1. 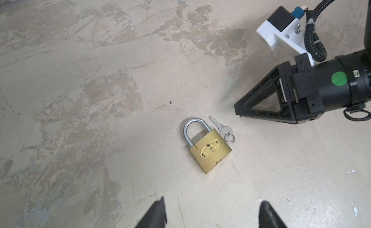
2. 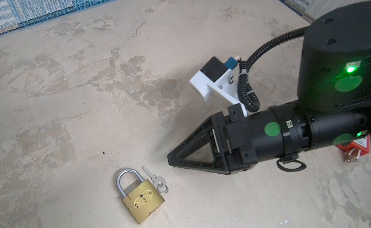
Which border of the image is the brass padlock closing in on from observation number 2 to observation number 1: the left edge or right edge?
Right edge.

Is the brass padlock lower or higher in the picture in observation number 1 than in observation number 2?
Higher.

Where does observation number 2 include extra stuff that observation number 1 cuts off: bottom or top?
Top.

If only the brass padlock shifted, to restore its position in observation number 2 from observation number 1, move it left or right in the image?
Left.

